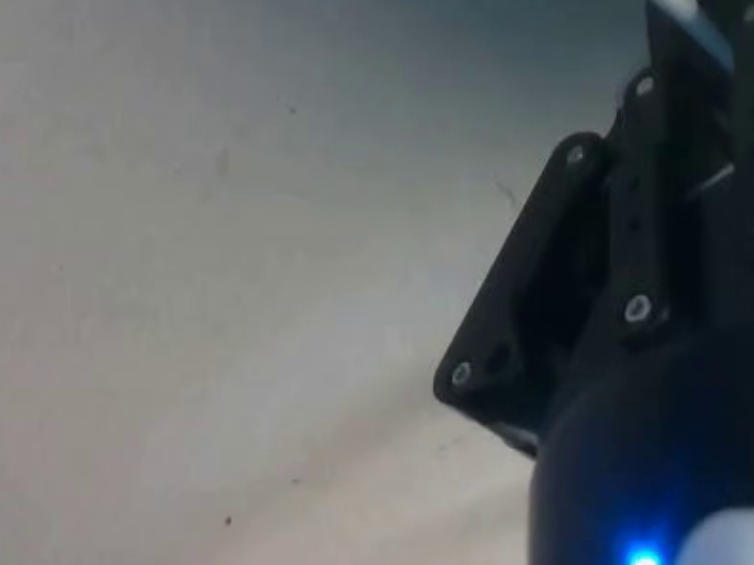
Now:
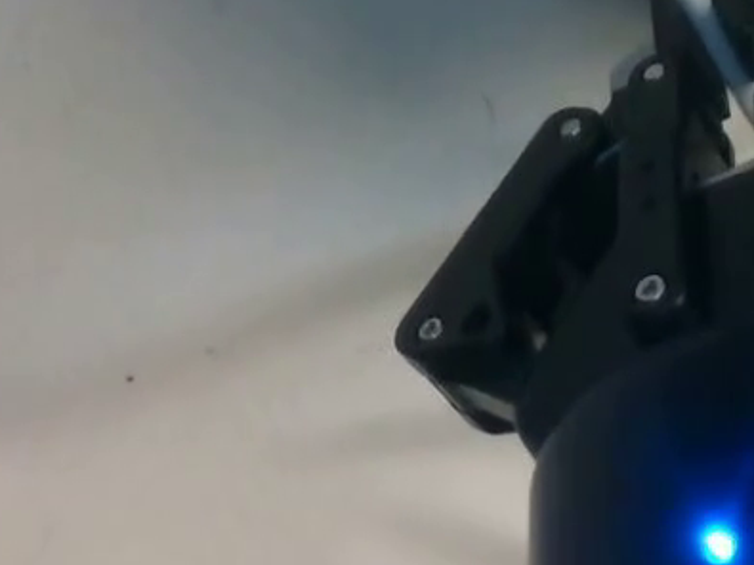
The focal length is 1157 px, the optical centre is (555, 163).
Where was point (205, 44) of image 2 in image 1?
[218, 210]
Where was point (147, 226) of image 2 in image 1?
[208, 383]
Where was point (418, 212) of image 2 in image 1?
[462, 311]
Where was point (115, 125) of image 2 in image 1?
[154, 301]
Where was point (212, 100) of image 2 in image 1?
[238, 257]
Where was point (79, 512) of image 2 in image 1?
out of view
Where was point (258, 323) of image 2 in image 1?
[334, 446]
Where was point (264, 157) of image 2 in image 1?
[300, 296]
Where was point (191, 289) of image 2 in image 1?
[263, 430]
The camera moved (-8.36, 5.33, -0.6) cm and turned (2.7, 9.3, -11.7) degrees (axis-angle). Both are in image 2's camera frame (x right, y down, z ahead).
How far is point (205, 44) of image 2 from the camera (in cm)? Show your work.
Same point in image 1: (218, 210)
Lens distortion: small
Without the rotation = (218, 210) rotated by (-2.7, -9.3, 11.7) degrees = (-6, 175)
Shift in x = -6 − 205 = -211 px
Pixels from centre = -6 − 555 = -561 px
Depth = (focal length × move right − pixels from centre × move ahead) ÷ shift = (1157 × (-8.36) − (-561) × (-0.6)) ÷ (-211) = (-9672.52 − 336.6) ÷ (-211) = -10009.12 ÷ (-211) = 47.4 cm
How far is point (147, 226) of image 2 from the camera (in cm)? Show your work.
Same point in image 1: (208, 383)
Lens distortion: small
Without the rotation = (208, 383) rotated by (-2.7, -9.3, 11.7) degrees = (-60, 356)
Shift in x = -60 − 147 = -207 px
Pixels from centre = -60 − 555 = -615 px
Depth = (focal length × move right − pixels from centre × move ahead) ÷ shift = (1157 × (-8.36) − (-615) × (-0.6)) ÷ (-207) = (-9672.52 − 369) ÷ (-207) = -10041.52 ÷ (-207) = 48.5 cm
